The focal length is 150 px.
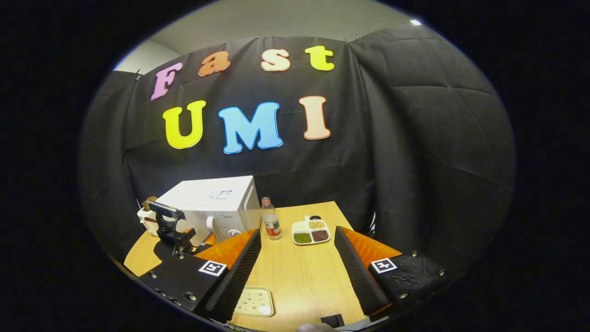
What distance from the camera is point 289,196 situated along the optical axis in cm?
88.3

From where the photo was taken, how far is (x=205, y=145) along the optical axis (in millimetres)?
739

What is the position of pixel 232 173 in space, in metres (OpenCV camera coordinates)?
(-0.372, 0.028, 0.808)

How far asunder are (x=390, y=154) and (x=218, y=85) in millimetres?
1060

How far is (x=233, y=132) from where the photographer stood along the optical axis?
75.4 cm

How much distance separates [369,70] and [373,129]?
0.443m

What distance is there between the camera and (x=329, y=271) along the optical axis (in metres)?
0.359

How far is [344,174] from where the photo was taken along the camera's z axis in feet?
2.876

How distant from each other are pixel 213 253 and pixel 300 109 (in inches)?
33.05

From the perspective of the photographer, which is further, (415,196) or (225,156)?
(225,156)

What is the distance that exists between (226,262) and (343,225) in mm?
610

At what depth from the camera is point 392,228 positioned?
626mm

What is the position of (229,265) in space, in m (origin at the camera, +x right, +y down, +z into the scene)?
(-0.045, 0.075, 0.073)

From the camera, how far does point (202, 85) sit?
2.081ft

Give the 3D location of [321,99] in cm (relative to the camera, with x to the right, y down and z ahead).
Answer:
(14.9, -46.9, 77.9)

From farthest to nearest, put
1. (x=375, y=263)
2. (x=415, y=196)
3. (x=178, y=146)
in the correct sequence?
(x=178, y=146) > (x=415, y=196) > (x=375, y=263)

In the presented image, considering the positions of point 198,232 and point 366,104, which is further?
point 366,104

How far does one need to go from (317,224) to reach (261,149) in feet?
1.749

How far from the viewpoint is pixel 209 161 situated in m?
0.767

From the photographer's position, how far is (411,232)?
0.521m

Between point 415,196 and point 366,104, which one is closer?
point 415,196

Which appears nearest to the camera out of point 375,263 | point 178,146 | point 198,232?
point 375,263

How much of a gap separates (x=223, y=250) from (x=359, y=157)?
2.942 feet
